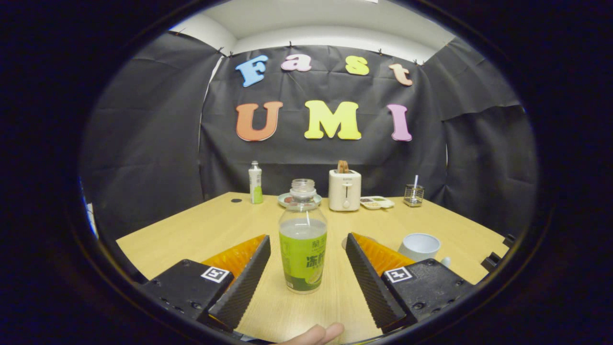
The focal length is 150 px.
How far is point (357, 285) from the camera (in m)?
0.18
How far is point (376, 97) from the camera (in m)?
0.82
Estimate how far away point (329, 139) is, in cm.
84.4
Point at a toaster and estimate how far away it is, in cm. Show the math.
Location: (343, 188)
Edges: (328, 190), (360, 190)
Span in pixels = 360 - 328 = 32 px
Real span ≈ 12.3 cm
Distance = focal length * real span / span in pixels = 150 * 12.3 / 32 = 57.7 cm
